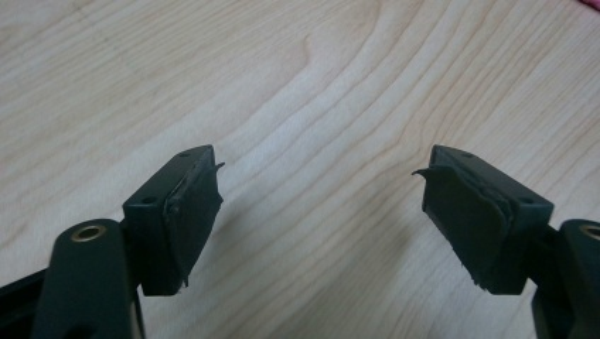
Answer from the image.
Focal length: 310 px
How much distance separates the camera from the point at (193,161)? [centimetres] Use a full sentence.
The camera's distance to the point at (193,161) comes out to 8.6 cm.
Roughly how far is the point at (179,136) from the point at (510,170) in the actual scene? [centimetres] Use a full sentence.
The distance from the point at (179,136) to the point at (510,170) is 13.8 cm.
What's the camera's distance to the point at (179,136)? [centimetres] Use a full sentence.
Along the camera's viewing axis, the point at (179,136) is 12.6 cm out.
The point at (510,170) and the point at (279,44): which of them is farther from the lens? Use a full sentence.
Measured from the camera, the farther of the point at (510,170) and the point at (279,44) is the point at (279,44).
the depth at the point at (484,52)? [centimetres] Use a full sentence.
The camera is separated from the point at (484,52) by 15.1 cm.
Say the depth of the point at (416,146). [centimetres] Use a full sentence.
The camera's distance to the point at (416,146) comes out to 12.9 cm.
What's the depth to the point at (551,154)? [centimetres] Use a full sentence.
The z-distance from the camera to the point at (551,154) is 13.0 cm.
